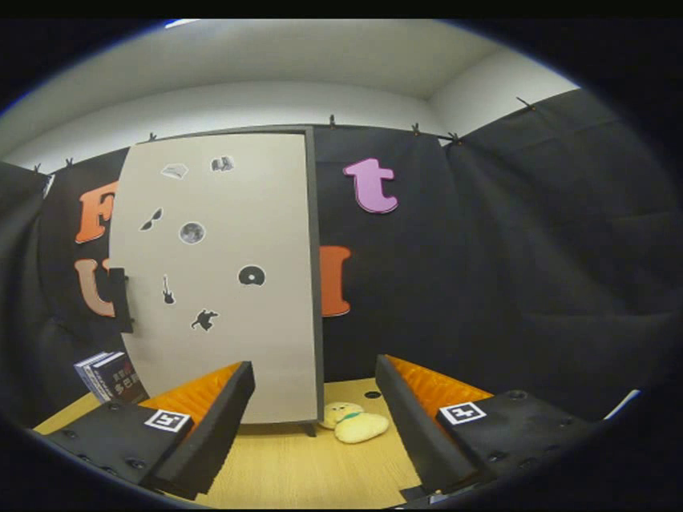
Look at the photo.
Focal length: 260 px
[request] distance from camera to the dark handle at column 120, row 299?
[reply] 0.364 metres
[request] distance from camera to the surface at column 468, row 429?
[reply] 0.062 metres
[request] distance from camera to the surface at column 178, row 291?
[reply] 0.429 metres
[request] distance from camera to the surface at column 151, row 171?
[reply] 0.416 metres
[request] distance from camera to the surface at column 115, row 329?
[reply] 0.769 metres
